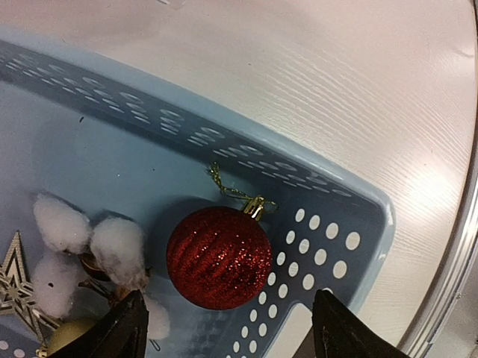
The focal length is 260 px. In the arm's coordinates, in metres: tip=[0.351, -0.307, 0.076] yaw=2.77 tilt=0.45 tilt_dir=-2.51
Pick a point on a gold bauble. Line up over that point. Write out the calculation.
Gold bauble: at (70, 331)
Going straight down, the gripper lands at: (218, 279)
Gap right in the image: about -0.092 m
Gap up in the image: about -0.047 m
Image right, in the arm's axes = (cos(yaw), sin(yaw)) = (cos(2.77), sin(2.77)) = (-0.932, 0.363)
Image up, in the arm's axes = (-sin(yaw), cos(yaw)) = (-0.363, -0.932)
Move = gap right * image right + gap up * image up = -0.092 * (-0.932, 0.363) + (-0.047) * (-0.363, -0.932) = (0.103, 0.010) m
New position = tip + move = (0.351, -0.307) + (0.103, 0.010) = (0.454, -0.297) m
Distance to move = sqrt(0.103^2 + 0.010^2) = 0.103 m
Lined up already (within 0.02 m)? 0.103 >= 0.02, so no
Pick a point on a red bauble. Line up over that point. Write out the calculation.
Red bauble: at (219, 256)
Going straight down, the gripper lands at: (218, 279)
Gap right in the image: about 0.001 m
Gap up in the image: about 0.012 m
Image right, in the arm's axes = (cos(yaw), sin(yaw)) = (cos(2.77), sin(2.77)) = (-0.932, 0.363)
Image up, in the arm's axes = (-sin(yaw), cos(yaw)) = (-0.363, -0.932)
Move = gap right * image right + gap up * image up = 0.001 * (-0.932, 0.363) + 0.012 * (-0.363, -0.932) = (-0.005, -0.011) m
New position = tip + move = (0.351, -0.307) + (-0.005, -0.011) = (0.346, -0.318) m
Distance to move = sqrt((-0.005)^2 + (-0.011)^2) = 0.012 m
Lined up already (within 0.02 m)? 0.012 < 0.02, so yes
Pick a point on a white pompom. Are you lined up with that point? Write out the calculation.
White pompom: at (65, 229)
Going straight down, the gripper lands at: (218, 279)
Gap right in the image: about -0.082 m
Gap up in the image: about 0.022 m
Image right, in the arm's axes = (cos(yaw), sin(yaw)) = (cos(2.77), sin(2.77)) = (-0.932, 0.363)
Image up, in the arm's axes = (-sin(yaw), cos(yaw)) = (-0.363, -0.932)
Move = gap right * image right + gap up * image up = -0.082 * (-0.932, 0.363) + 0.022 * (-0.363, -0.932) = (0.068, -0.050) m
New position = tip + move = (0.351, -0.307) + (0.068, -0.050) = (0.419, -0.357) m
Distance to move = sqrt(0.068^2 + (-0.050)^2) = 0.084 m
Lined up (within 0.02 m)? 0.084 >= 0.02, so no
